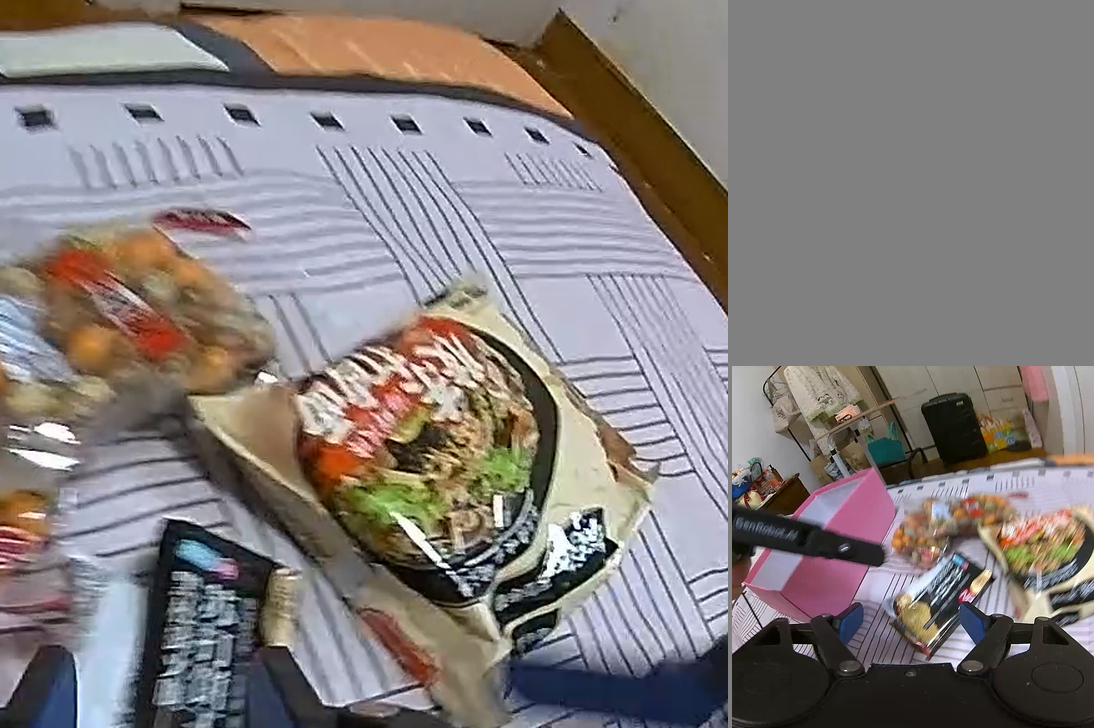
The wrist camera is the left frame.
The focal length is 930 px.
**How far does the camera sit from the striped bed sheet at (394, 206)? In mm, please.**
481

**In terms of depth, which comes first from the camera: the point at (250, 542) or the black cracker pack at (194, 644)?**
black cracker pack at (194, 644)

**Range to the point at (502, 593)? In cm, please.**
32.9

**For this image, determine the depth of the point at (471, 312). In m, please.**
0.389

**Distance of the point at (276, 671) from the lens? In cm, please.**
12.5

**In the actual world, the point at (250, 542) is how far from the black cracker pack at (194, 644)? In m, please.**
0.063

